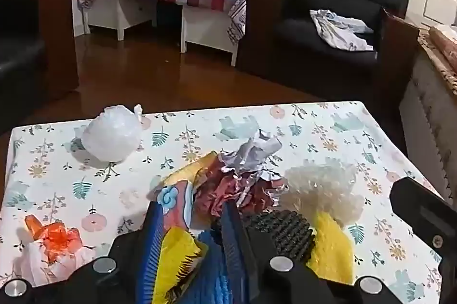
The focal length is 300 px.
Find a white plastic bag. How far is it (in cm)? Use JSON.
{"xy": [111, 135], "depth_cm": 28.8}
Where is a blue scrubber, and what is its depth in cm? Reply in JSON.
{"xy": [208, 298], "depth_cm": 15.6}
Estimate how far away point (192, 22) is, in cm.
173.1
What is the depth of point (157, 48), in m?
1.928
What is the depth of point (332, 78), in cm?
135.5
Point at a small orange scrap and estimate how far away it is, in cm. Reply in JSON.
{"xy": [57, 240], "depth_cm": 19.1}
